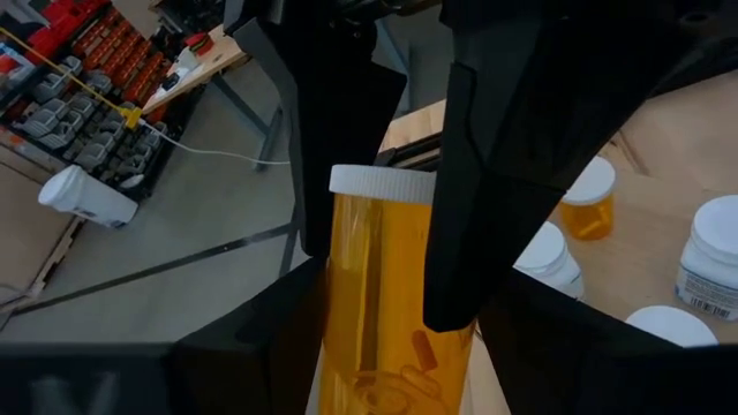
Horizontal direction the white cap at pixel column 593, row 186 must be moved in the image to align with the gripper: left.
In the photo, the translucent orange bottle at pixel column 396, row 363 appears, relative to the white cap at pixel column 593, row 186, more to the left.
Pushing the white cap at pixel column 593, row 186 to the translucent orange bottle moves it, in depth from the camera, closer
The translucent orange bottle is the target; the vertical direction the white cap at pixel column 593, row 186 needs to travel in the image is down.
